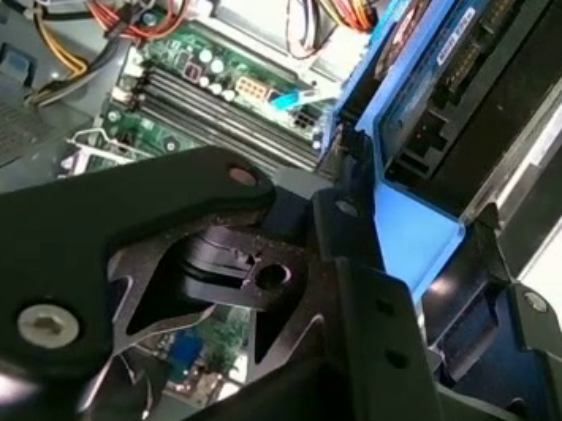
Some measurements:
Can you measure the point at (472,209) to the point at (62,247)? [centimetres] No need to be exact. 9 centimetres
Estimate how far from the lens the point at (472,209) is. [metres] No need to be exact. 0.14 metres
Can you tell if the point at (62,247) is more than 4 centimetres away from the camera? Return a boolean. true
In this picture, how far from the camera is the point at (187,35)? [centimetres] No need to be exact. 43 centimetres
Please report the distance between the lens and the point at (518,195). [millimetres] 272 millimetres
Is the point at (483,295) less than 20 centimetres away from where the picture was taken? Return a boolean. true
